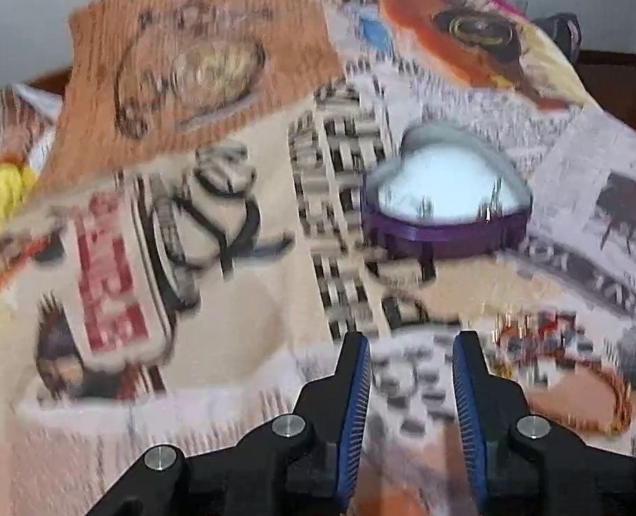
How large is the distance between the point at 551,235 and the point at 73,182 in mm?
491

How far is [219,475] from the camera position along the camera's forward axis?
0.076 metres

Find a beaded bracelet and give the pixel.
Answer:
(559, 346)

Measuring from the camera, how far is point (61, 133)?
0.498 meters

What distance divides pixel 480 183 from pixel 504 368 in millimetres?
115

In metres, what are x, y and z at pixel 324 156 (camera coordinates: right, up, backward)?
(0.004, 0.071, -0.293)

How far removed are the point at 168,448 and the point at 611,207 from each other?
11.90 inches

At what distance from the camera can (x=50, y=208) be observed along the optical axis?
37.1cm

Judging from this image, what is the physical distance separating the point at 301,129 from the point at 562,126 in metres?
0.224

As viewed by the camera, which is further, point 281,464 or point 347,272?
point 347,272

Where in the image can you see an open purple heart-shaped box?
(448, 201)

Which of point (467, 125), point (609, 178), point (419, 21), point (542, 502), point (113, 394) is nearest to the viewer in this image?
point (542, 502)

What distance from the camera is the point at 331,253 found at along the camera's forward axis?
0.790 feet

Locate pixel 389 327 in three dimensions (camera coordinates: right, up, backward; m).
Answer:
(0.034, -0.034, -0.205)

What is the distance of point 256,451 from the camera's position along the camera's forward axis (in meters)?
0.077

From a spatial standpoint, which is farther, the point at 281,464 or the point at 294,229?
the point at 294,229

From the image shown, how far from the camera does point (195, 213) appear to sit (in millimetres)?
295

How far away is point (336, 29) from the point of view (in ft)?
1.693

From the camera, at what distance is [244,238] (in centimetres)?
25.6
